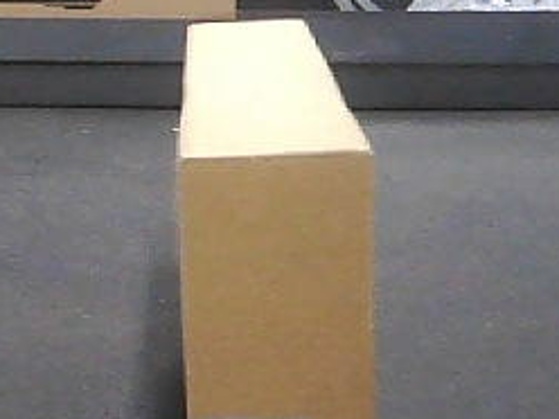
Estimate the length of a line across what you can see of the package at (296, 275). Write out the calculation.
Real size ≈ 5.3 cm
Endpoints: (181, 275), (373, 275)
Size in the image = 373 − 181 = 192 px
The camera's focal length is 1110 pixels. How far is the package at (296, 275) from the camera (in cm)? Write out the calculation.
Depth = focal length × real size / size in the image = 1110 × 5.3 / 192 = 30.6 cm
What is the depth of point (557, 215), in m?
0.713
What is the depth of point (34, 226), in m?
0.680
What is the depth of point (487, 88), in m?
0.960
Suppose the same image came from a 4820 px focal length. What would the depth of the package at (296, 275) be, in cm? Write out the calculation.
Depth = focal length × real size / size in the image = 4820 × 5.3 / 192 = 133.1 cm
